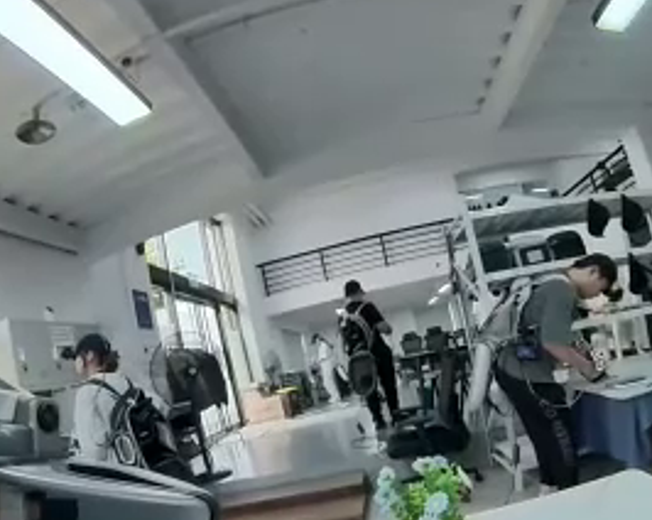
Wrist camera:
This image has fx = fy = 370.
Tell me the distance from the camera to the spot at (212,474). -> 3.08 meters
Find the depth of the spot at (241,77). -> 2.33 meters
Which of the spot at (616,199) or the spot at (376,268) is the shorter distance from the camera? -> The spot at (616,199)
